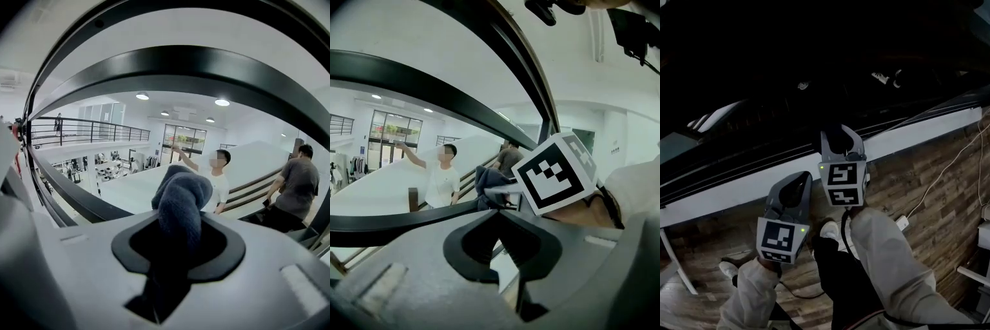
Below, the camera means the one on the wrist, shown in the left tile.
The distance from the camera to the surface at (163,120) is 7.38 meters.
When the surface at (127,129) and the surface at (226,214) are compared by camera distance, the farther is the surface at (127,129).
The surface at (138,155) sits 8.95 meters from the camera.
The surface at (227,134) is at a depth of 5.60 meters.
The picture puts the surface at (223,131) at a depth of 6.38 meters.
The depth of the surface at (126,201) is 2.23 meters.
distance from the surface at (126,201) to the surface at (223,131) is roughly 7.58 meters
